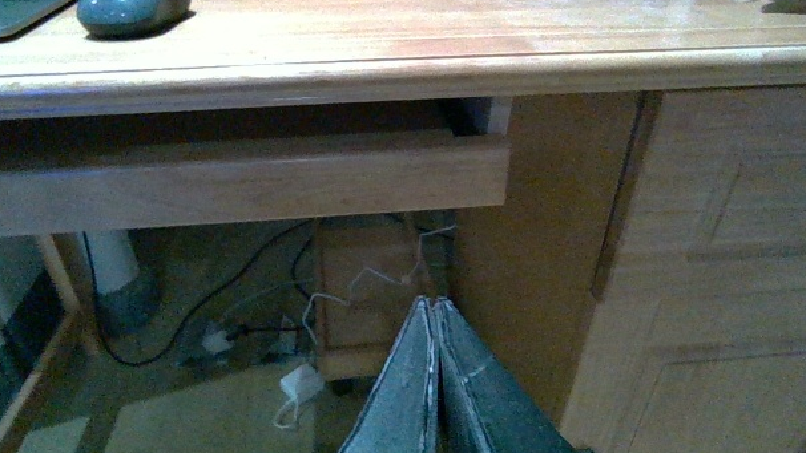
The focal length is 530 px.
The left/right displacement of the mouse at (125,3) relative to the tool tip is 18.8 cm left.
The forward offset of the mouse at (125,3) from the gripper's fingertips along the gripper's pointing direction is 30.7 cm.
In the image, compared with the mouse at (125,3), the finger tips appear lower.
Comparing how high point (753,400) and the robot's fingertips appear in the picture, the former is lower.
